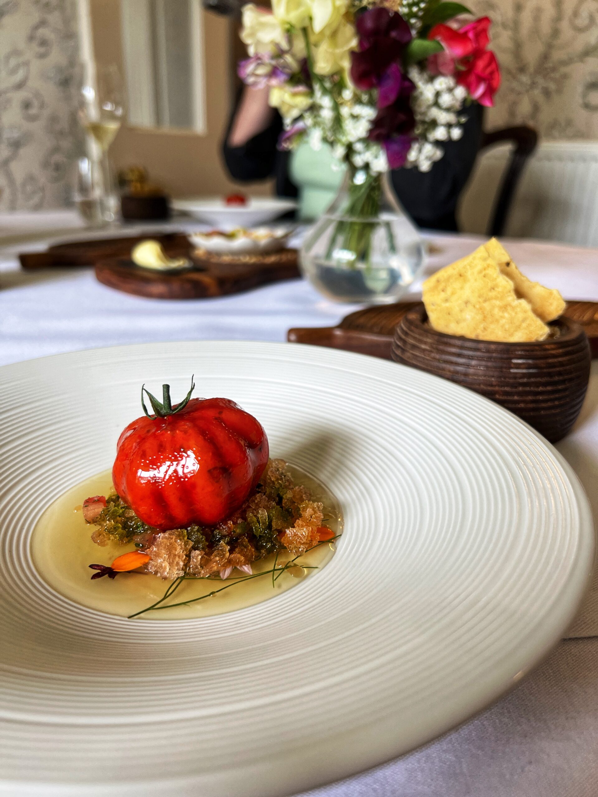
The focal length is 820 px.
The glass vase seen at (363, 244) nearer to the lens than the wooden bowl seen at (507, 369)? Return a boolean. False
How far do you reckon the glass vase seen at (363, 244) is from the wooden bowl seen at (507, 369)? Around 243 mm
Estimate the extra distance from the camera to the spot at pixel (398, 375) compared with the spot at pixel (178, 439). Around 70 mm
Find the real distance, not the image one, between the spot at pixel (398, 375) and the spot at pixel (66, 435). Around 182 mm
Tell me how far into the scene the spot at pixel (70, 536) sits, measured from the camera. Around 388 mm
